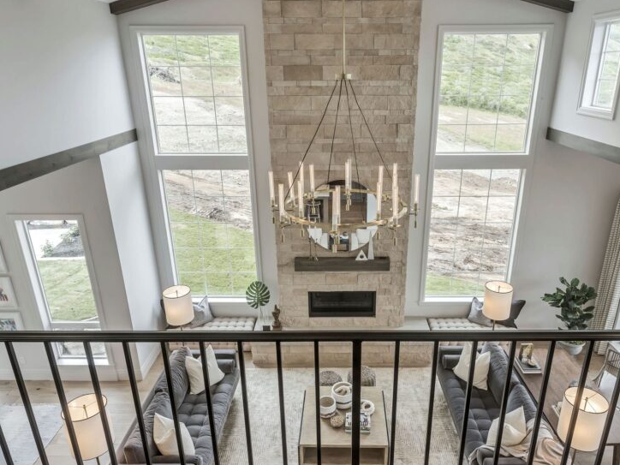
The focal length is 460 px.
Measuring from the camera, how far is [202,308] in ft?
21.7

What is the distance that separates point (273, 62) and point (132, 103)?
194cm

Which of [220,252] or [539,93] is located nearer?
[539,93]

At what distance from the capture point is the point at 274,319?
617 cm

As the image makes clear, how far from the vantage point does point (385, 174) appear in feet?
18.0

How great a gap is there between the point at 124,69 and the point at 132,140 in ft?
2.73

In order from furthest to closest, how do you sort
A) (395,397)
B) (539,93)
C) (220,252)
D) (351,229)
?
(220,252)
(539,93)
(351,229)
(395,397)

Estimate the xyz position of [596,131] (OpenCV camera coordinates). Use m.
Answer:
(2.98, -1.05, 4.61)

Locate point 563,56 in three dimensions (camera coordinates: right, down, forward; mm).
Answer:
(3044, -2107, 5388)

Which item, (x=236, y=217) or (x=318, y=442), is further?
(x=236, y=217)

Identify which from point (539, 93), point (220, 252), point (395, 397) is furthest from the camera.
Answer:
point (220, 252)

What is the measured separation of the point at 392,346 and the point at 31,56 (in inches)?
191

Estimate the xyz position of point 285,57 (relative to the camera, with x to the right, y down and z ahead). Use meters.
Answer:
(-0.26, -1.93, 5.17)

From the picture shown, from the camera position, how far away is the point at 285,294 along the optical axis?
6.01m

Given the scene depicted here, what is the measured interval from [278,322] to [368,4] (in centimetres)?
395

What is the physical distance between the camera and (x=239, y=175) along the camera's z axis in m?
6.22

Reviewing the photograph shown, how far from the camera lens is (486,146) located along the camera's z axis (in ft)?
19.4

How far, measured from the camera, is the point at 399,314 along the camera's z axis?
6.02 metres

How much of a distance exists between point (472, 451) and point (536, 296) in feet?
10.3

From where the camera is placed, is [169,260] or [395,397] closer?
[395,397]

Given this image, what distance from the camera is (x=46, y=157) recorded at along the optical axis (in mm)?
4082

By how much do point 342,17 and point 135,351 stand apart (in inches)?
178

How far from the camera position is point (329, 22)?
505 centimetres
